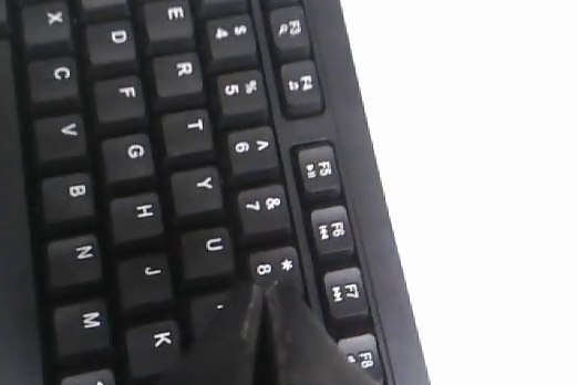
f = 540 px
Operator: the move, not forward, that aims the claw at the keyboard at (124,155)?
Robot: Left by 4 centimeters and up by 3 centimeters
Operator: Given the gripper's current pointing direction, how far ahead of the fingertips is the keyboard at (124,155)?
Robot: Approximately 6 centimeters
